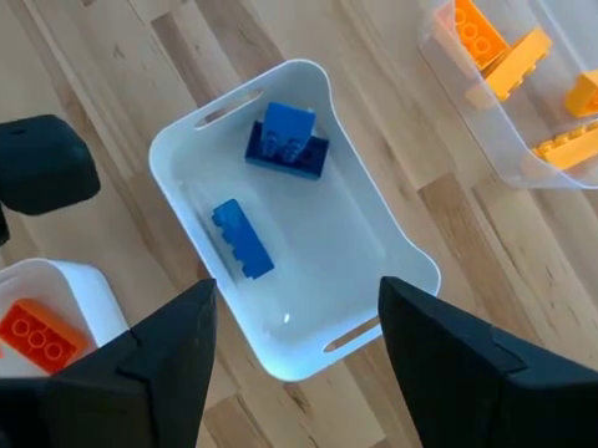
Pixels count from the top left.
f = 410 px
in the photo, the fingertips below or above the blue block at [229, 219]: below
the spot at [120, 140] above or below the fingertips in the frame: above
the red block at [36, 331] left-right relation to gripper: left
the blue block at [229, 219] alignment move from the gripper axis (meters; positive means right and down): [-0.04, 0.05]
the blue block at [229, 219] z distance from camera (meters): 0.32
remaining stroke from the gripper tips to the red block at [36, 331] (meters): 0.18
